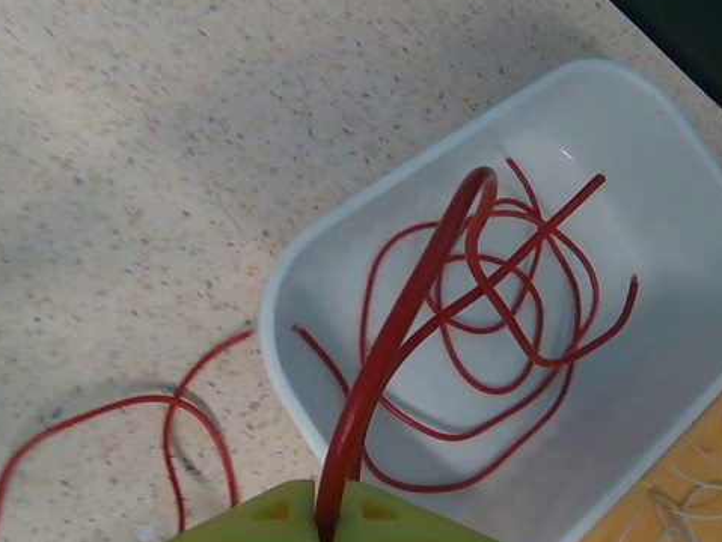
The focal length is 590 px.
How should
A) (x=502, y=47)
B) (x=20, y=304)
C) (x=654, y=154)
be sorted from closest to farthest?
(x=20, y=304)
(x=654, y=154)
(x=502, y=47)

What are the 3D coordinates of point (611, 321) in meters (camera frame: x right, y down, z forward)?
(0.140, 0.029, 0.339)

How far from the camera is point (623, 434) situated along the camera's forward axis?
0.28 m

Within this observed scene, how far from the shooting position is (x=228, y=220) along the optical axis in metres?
0.28

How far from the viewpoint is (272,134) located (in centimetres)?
30.2

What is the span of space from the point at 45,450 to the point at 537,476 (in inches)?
8.74

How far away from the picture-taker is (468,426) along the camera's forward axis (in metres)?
0.30

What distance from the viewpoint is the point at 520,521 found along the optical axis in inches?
10.04

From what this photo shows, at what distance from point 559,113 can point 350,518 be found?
0.29 metres

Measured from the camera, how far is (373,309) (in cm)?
29.6

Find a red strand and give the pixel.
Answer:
[379, 371]

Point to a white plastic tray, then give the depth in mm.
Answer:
(695, 216), 321 mm

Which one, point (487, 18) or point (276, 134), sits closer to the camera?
point (276, 134)

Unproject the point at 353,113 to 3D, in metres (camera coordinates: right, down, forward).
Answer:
(-0.005, -0.084, 0.320)

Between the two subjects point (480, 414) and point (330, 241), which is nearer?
point (330, 241)

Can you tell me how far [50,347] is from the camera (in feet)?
0.81

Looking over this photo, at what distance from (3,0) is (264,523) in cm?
30.0

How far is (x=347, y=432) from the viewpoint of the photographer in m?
0.08

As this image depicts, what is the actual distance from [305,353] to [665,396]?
171 millimetres
